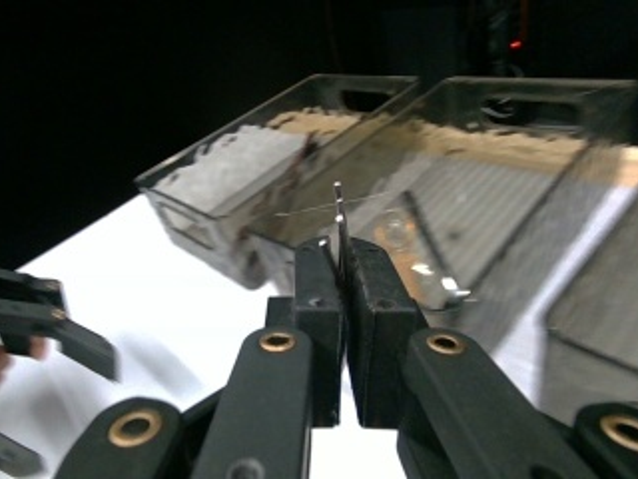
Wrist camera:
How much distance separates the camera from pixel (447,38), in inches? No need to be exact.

51 in or so.

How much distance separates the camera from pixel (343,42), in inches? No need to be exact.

58 in or so.

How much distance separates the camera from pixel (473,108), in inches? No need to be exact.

16 in or so.

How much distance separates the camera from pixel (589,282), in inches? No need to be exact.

8 in or so.

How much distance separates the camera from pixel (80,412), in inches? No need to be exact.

12 in or so.

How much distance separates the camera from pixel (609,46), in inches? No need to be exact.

53 in or so.

